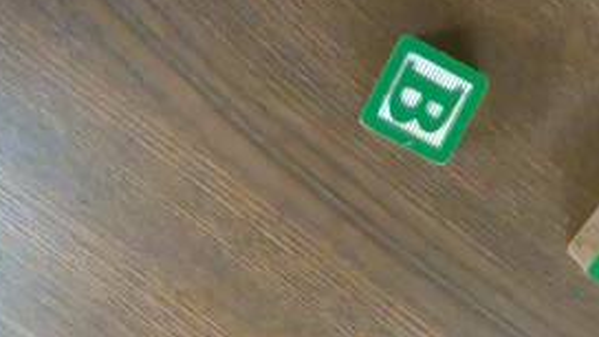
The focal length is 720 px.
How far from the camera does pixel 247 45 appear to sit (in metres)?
0.250

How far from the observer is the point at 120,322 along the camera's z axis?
0.892 feet

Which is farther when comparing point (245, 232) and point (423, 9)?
point (245, 232)

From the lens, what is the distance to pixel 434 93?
21.2 cm

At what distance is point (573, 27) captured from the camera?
9.08 inches

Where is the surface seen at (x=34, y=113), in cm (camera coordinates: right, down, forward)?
(-8.9, -1.8, 26.5)

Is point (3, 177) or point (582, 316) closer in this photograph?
point (582, 316)

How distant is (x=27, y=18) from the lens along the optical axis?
26.1 cm

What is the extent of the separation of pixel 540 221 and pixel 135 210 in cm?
14.2

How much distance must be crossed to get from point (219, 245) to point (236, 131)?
0.041 metres

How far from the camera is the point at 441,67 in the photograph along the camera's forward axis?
211 mm

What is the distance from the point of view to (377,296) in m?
0.254

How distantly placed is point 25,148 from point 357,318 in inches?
5.10

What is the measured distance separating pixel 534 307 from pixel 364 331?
62 millimetres

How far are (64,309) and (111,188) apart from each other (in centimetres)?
4.9

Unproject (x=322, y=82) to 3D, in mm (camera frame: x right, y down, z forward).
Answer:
(9, -29, 247)

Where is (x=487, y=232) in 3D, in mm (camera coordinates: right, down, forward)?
(66, 22, 244)

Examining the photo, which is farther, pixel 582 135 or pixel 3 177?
pixel 3 177

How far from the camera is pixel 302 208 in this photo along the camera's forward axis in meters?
0.254

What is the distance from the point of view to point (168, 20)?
0.831 feet

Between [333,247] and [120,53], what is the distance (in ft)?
0.320
